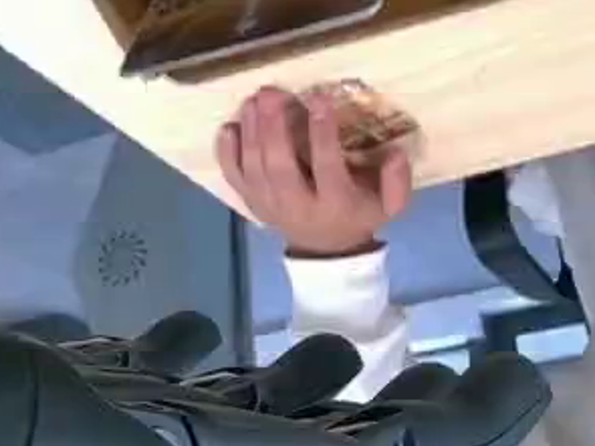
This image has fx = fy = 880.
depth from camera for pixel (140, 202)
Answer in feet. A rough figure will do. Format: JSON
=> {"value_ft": 5}
